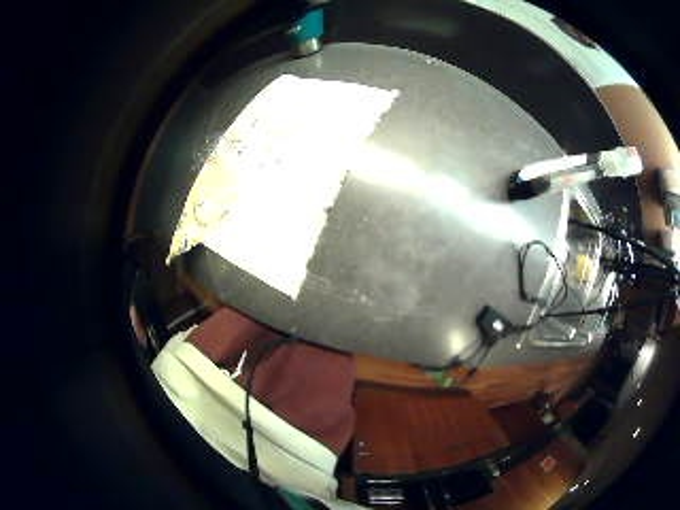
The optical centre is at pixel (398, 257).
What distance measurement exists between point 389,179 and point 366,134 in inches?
3.64

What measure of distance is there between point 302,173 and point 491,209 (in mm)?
324

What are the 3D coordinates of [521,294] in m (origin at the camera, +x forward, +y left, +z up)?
(0.292, -0.250, -0.076)

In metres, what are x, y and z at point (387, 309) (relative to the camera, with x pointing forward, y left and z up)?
(0.262, 0.017, -0.081)

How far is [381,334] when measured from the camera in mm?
263

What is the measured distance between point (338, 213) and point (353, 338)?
19.8 centimetres

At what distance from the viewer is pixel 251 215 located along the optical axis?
222mm

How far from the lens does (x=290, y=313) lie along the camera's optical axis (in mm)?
245

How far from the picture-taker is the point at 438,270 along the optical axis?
265 millimetres

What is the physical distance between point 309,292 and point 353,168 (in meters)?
0.204

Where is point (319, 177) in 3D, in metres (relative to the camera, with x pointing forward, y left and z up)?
(0.235, 0.122, 0.124)

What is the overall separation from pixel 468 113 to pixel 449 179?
0.179 meters

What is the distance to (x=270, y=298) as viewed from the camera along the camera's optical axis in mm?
240

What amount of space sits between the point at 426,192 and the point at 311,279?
22.3cm

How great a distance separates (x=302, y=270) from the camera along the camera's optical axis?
0.786 feet

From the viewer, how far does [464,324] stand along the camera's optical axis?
11.03 inches

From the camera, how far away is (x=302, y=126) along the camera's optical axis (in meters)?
0.224

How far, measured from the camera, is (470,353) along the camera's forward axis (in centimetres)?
28.9
